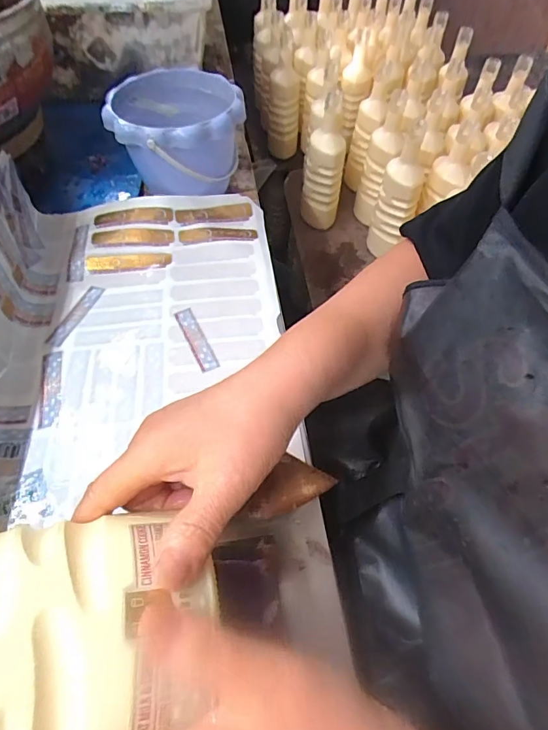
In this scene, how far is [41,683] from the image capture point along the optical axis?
175mm

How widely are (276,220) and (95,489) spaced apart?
45.90 inches

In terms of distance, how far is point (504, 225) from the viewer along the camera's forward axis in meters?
0.208

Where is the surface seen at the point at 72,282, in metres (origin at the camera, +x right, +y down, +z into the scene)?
(-0.219, -0.090, 0.482)

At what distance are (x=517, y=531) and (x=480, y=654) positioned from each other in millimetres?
59

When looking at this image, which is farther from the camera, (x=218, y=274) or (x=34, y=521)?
(x=218, y=274)

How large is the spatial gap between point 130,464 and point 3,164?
39.3 cm

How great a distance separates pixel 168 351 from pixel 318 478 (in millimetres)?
230

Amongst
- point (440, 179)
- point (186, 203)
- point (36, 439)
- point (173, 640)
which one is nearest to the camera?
point (173, 640)

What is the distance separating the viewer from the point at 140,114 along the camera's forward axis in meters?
0.526

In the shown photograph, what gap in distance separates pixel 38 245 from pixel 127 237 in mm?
98

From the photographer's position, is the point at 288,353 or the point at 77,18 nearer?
the point at 288,353

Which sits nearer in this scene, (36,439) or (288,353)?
(288,353)

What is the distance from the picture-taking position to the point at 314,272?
2.920 feet

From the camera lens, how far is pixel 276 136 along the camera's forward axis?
1125 millimetres

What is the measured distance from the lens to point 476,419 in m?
0.203

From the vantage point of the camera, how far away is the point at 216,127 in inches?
18.32

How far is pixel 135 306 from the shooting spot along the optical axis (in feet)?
1.516

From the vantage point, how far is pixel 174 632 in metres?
0.175

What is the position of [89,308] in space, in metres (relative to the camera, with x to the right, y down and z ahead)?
(-0.191, -0.059, 0.458)

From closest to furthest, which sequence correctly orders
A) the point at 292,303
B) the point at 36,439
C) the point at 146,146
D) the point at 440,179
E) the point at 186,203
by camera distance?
the point at 36,439
the point at 146,146
the point at 186,203
the point at 440,179
the point at 292,303

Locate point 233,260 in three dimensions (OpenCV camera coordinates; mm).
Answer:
(-47, -119, 504)

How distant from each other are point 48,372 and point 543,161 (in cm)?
41.0
